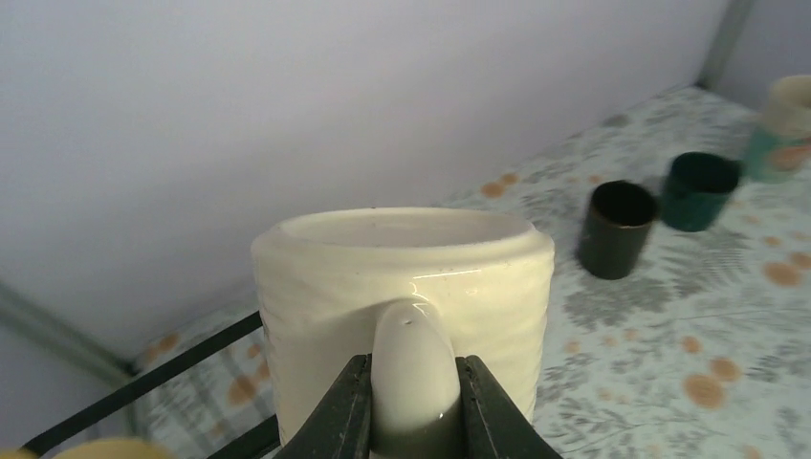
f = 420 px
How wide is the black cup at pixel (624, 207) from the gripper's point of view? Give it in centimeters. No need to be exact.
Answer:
~8 centimeters
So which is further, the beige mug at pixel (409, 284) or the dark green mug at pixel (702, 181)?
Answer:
the dark green mug
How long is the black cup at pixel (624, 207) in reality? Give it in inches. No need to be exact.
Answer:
~5 inches
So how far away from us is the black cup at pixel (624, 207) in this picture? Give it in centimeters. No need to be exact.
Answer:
~56 centimeters
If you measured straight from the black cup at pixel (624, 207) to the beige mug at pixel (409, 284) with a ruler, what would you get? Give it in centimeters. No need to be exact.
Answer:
~54 centimeters
